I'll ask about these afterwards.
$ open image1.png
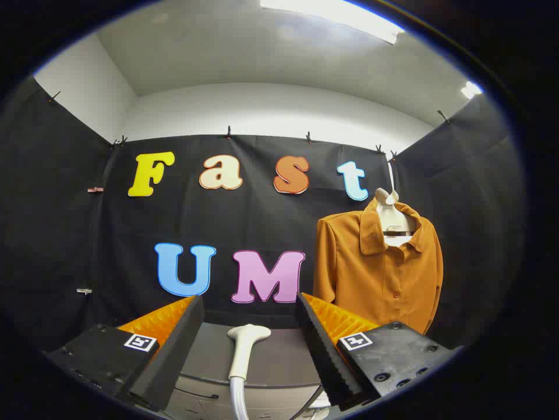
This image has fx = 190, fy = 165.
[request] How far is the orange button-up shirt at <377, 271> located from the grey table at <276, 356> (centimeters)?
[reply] distance from the orange button-up shirt at <377, 271> to the grey table at <276, 356> is roughly 35.0 cm
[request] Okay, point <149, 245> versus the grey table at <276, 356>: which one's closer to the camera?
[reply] Of point <149, 245> and the grey table at <276, 356>, the one in front from the camera's view is the grey table at <276, 356>.
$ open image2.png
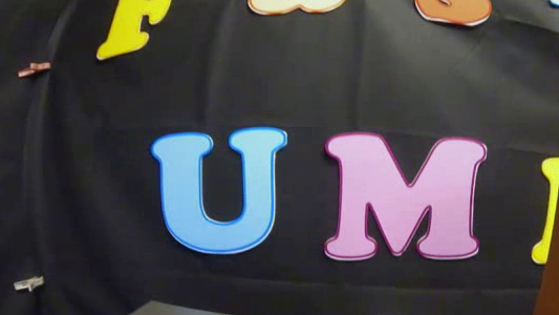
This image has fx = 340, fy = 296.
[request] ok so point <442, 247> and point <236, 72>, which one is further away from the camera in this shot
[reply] Out of point <442, 247> and point <236, 72>, the one further from the camera is point <236, 72>.
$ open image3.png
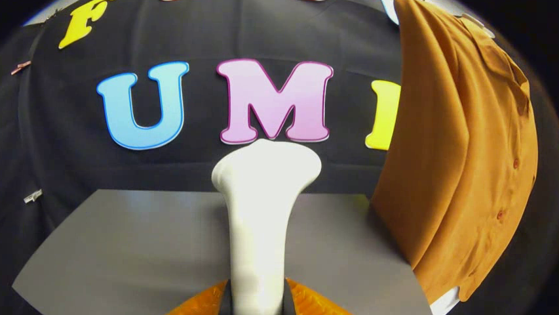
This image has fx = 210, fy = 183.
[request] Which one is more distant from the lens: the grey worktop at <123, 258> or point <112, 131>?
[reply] In this photo, of the grey worktop at <123, 258> and point <112, 131>, the more distant one is point <112, 131>.
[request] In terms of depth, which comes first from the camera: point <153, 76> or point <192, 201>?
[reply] Comparing point <153, 76> and point <192, 201>, the smaller distance from the camera belongs to point <192, 201>.
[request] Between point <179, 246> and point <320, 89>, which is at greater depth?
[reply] Of point <179, 246> and point <320, 89>, the one with the larger depth is point <320, 89>.
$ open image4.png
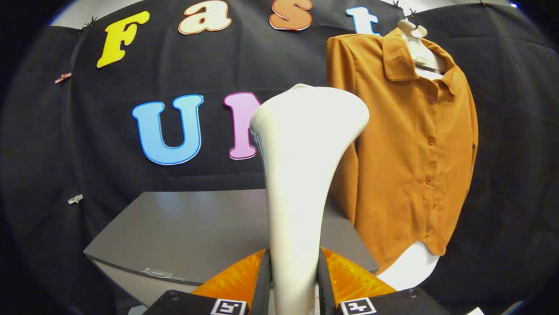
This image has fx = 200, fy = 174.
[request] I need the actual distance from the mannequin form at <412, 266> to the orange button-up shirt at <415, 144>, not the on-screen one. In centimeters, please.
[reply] The estimated distance from the orange button-up shirt at <415, 144> to the mannequin form at <412, 266> is 39.5 cm.
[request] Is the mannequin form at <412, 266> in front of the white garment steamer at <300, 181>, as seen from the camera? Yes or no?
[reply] No.
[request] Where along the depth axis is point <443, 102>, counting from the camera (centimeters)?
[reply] Looking through the camera, point <443, 102> is about 33.3 cm away.
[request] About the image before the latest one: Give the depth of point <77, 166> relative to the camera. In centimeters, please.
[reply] Point <77, 166> sits 58.7 cm from the camera.
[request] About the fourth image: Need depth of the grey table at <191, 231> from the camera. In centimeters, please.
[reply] The distance between the lens and the grey table at <191, 231> is 35.7 cm.
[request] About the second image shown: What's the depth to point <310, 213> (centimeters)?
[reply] In camera coordinates, point <310, 213> has a depth of 78.2 cm.
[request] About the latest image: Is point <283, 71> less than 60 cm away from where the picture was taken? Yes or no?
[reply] No.
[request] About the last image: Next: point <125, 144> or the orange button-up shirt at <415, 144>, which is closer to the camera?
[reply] When point <125, 144> and the orange button-up shirt at <415, 144> are compared by distance to the camera, the closer is the orange button-up shirt at <415, 144>.
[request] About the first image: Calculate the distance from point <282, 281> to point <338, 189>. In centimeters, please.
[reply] The actual distance between point <282, 281> and point <338, 189> is close to 69.9 cm.
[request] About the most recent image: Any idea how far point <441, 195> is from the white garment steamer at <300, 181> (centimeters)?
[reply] The white garment steamer at <300, 181> lies at a distance from point <441, 195> of about 46.7 cm.
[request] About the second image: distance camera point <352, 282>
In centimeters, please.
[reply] Point <352, 282> lies at roughly 74.4 cm from the camera.
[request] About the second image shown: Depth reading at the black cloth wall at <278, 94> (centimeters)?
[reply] Seen from the camera, the black cloth wall at <278, 94> lies at a depth of 82.0 cm.
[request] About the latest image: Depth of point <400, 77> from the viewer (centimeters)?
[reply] As far as I can tell, point <400, 77> is 31.3 cm from the camera.
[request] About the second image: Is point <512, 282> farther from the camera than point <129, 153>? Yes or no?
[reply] No.
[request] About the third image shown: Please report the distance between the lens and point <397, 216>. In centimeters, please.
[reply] The depth of point <397, 216> is 24.9 cm.
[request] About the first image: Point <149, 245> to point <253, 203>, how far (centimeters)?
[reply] The straight-line distance between point <149, 245> and point <253, 203> is 64.6 cm.
